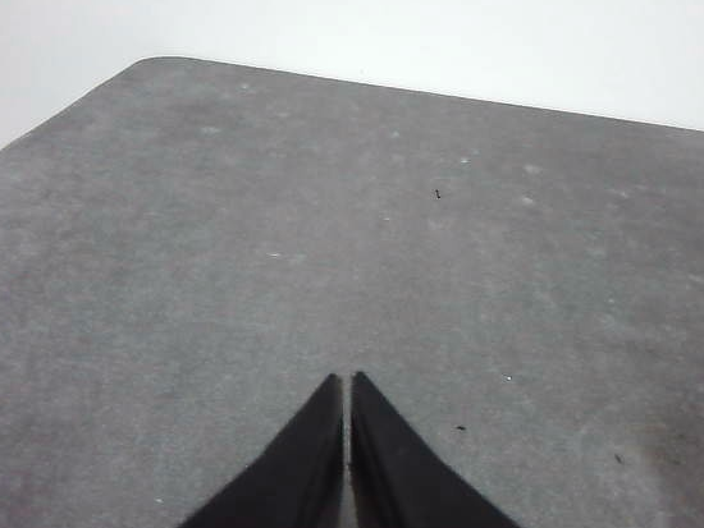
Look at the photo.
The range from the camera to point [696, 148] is 66.7cm.
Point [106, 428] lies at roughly 25.4cm from the camera.
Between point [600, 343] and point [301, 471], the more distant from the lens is point [600, 343].
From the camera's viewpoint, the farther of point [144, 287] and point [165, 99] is point [165, 99].
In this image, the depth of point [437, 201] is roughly 47.9cm.
